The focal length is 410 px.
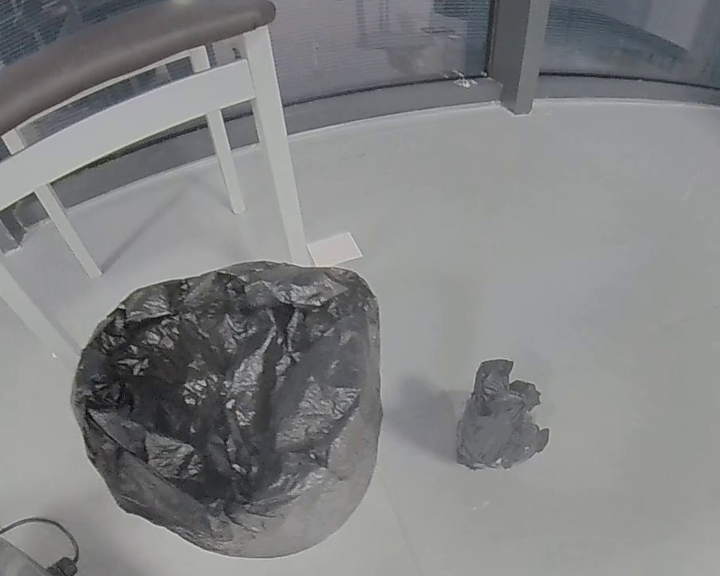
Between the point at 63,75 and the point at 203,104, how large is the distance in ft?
0.440

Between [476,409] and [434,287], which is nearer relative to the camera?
[476,409]

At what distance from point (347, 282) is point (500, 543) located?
0.347 m

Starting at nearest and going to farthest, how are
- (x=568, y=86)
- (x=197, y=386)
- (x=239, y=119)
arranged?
(x=197, y=386), (x=239, y=119), (x=568, y=86)

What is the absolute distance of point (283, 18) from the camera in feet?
3.330

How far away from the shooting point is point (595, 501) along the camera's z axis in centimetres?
43.7

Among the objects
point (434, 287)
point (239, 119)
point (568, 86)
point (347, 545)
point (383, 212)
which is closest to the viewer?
point (347, 545)

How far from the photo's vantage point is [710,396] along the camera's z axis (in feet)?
1.765

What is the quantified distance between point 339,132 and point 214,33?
0.837 meters

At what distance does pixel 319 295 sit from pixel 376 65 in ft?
3.493

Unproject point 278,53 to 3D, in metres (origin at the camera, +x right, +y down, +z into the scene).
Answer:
(-0.205, -0.632, 1.071)

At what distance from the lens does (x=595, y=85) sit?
1336mm

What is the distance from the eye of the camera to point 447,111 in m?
1.235

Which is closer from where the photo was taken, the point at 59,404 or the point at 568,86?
the point at 59,404

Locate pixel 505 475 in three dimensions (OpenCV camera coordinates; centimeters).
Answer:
(18.8, 22.6, 47.0)

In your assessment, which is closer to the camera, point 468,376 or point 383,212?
point 468,376

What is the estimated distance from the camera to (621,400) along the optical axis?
54.0 cm

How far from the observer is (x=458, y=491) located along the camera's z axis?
0.459 meters

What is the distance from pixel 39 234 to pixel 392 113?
1.011 m

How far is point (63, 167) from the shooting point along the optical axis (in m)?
0.350

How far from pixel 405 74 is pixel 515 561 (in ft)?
4.119

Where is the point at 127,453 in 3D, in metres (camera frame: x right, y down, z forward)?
(-0.157, 0.104, 0.238)

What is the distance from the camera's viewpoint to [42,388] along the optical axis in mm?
597
